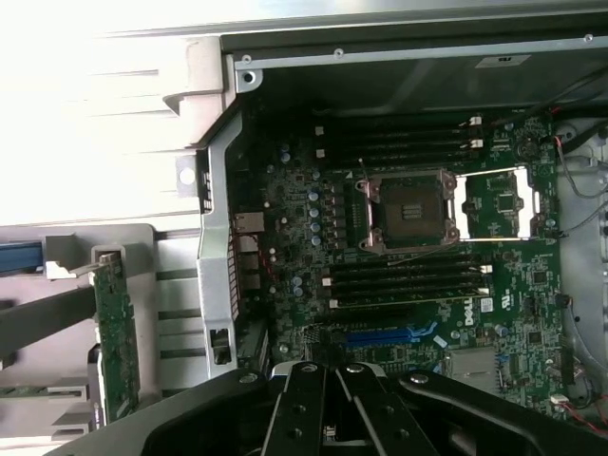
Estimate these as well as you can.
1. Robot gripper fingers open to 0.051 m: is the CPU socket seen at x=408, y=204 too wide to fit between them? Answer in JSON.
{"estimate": true}
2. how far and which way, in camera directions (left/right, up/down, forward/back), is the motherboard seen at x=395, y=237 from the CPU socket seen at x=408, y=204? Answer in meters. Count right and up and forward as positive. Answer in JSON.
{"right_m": -0.012, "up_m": -0.031, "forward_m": 0.001}
